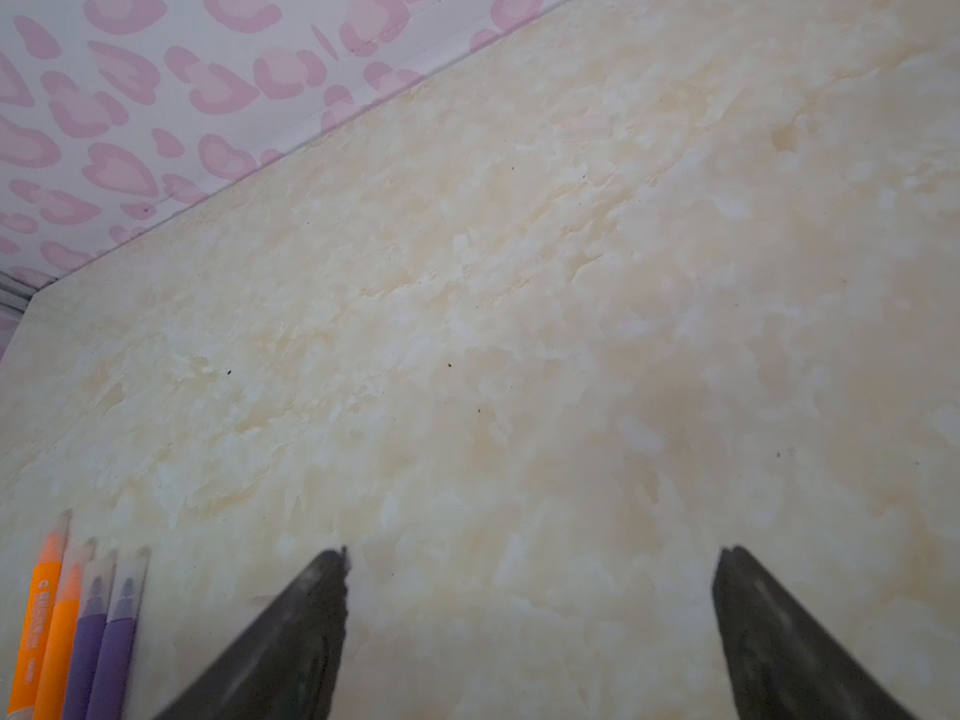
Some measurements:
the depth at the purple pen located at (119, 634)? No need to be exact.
approx. 305 millimetres
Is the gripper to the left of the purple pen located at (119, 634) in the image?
no
